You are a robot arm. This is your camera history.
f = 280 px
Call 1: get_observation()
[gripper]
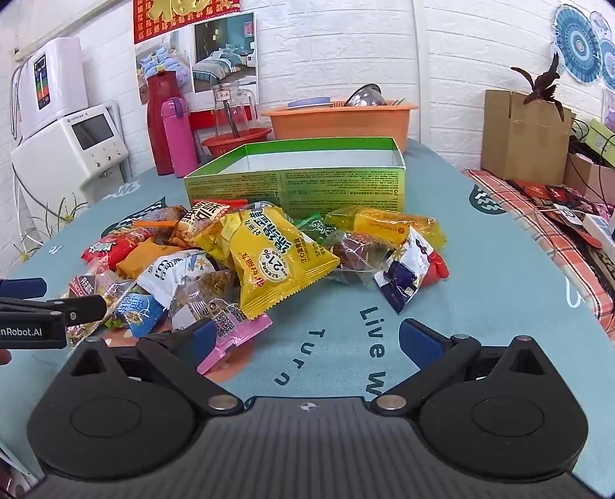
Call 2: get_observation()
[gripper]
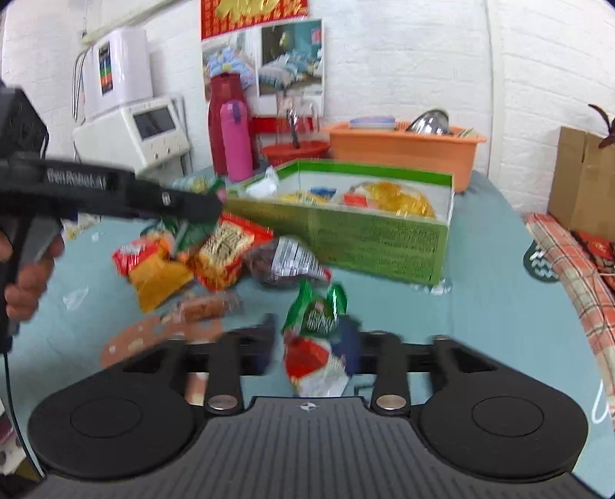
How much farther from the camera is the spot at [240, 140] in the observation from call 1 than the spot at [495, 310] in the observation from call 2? 15 inches
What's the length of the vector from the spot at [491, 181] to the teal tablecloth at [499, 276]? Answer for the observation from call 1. Roughly 21 inches
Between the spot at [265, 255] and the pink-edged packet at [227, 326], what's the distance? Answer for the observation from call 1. Roughly 2 inches
